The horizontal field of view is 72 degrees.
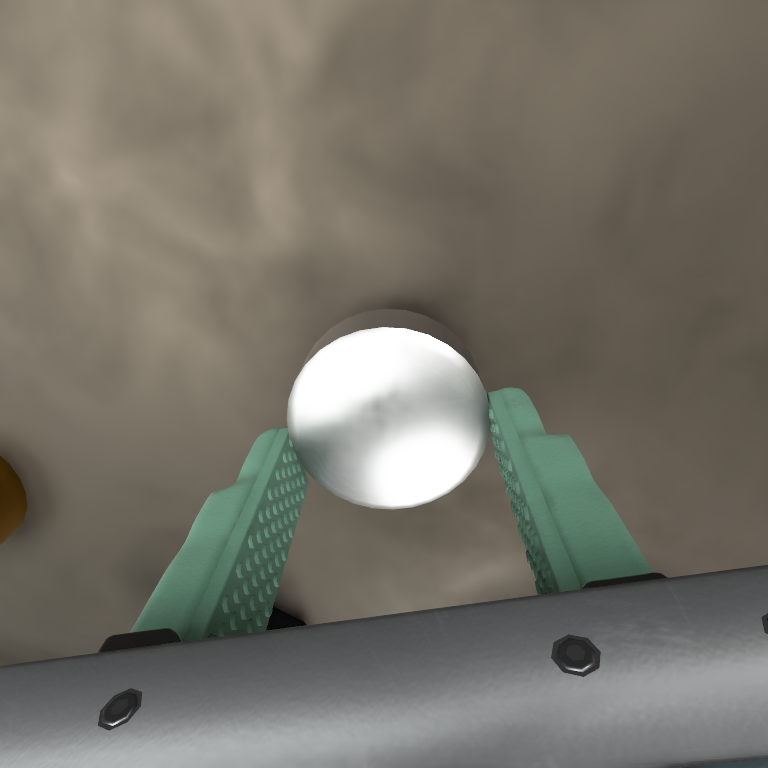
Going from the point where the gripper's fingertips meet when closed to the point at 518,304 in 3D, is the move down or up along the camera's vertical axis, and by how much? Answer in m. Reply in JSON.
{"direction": "up", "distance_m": 0.041}

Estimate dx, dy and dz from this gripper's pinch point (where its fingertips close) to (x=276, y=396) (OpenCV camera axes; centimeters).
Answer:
(-4.1, -1.2, 3.2)

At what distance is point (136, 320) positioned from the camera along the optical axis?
0.571 feet

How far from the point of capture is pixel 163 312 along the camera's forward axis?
0.173 meters

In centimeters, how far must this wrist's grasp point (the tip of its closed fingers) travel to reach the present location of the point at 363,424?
1.4

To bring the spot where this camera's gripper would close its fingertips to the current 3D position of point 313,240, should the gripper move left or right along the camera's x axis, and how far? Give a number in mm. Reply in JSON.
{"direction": "left", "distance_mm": 25}

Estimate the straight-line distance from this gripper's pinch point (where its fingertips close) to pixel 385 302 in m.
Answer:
0.046

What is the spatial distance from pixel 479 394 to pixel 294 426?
2.00 inches

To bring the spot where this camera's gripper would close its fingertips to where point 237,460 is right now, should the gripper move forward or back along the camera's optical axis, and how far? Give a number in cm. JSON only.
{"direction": "forward", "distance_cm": 4.2}

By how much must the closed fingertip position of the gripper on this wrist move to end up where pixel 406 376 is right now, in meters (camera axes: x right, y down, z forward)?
(0.003, -0.018, -0.016)

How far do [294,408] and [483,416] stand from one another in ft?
0.167

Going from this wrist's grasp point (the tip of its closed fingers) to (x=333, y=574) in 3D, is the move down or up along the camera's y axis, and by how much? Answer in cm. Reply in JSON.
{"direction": "down", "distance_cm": 6.2}

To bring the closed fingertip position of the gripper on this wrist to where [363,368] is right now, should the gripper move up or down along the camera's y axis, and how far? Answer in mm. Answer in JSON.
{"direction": "up", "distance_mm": 20}

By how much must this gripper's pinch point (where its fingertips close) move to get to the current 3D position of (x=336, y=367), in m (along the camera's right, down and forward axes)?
(-0.015, -0.020, -0.016)

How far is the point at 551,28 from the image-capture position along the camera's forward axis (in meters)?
0.139

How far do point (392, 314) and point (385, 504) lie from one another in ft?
0.179

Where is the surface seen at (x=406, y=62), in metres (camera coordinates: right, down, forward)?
(0.006, -0.088, 0.143)

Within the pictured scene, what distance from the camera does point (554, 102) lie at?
14.5 centimetres

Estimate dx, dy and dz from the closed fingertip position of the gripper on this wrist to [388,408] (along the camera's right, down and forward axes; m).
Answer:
(-0.002, -0.009, -0.012)

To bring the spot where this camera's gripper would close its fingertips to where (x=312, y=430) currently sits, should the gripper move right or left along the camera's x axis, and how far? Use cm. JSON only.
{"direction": "left", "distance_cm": 2.2}
